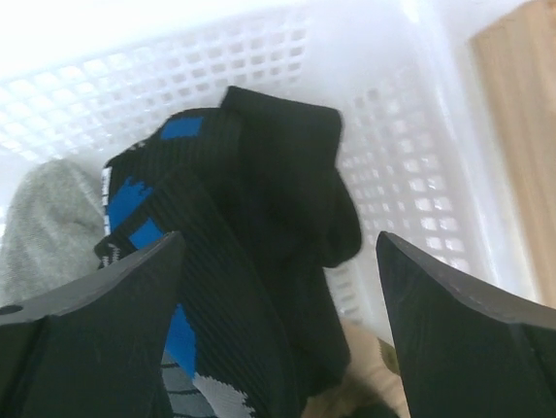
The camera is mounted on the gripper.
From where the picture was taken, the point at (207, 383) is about eight inches away.
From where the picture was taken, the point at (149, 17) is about six inches away.
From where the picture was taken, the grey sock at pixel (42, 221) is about eight inches away.
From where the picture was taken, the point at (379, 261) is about six inches away.
